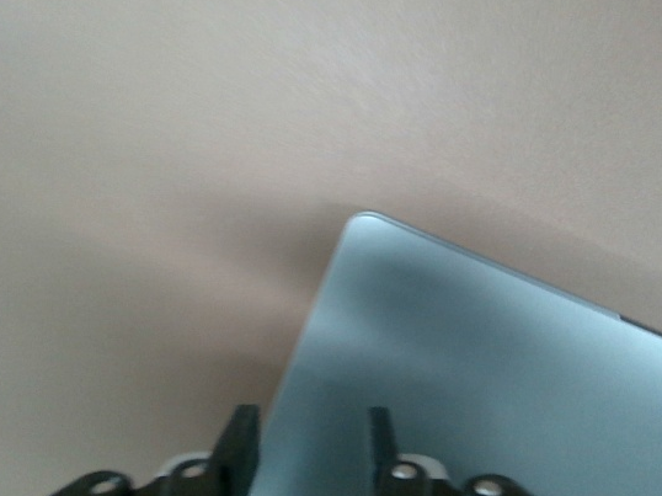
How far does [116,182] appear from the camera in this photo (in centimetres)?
23.0

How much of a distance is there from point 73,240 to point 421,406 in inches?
7.44

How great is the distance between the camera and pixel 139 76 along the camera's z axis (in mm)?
219

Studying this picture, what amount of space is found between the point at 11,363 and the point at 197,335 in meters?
0.106

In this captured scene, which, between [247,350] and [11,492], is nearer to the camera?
[247,350]

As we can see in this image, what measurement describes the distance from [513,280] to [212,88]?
0.160m

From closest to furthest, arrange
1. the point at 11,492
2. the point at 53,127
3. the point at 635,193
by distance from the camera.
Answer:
the point at 635,193, the point at 53,127, the point at 11,492

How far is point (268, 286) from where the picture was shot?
0.755 feet

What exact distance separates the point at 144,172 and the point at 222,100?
5.1 centimetres

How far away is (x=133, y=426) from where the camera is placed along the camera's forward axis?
253mm

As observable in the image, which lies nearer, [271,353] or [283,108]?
[283,108]

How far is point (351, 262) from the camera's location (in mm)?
218

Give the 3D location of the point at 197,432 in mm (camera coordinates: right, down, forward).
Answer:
(-70, 97, 249)

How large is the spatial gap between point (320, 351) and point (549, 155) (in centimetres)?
13.6

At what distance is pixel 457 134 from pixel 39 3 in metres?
0.197

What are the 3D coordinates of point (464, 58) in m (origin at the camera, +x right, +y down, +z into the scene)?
(0.057, -0.081, 0.202)

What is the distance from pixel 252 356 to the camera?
0.238 metres

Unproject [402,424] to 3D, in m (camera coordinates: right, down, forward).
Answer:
(0.035, 0.085, 0.228)

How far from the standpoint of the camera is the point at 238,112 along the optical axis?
0.217m

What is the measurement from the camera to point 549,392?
0.712 feet

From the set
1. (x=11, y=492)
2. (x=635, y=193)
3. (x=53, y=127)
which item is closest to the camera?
(x=635, y=193)

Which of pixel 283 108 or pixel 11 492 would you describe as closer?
pixel 283 108

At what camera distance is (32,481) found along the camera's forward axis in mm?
267
